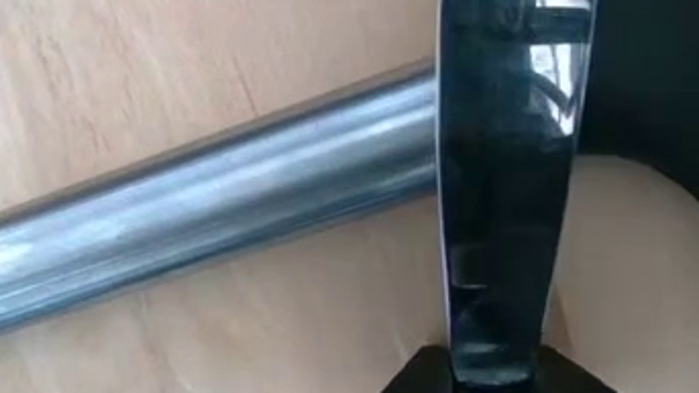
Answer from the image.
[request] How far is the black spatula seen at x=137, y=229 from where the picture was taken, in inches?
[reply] 4
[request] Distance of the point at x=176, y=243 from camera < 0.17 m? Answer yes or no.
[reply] yes
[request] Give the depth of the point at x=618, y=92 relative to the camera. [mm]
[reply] 88
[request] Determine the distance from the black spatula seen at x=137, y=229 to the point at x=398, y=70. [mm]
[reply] 44
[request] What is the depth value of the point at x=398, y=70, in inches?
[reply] 4
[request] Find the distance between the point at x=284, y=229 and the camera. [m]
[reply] 0.10
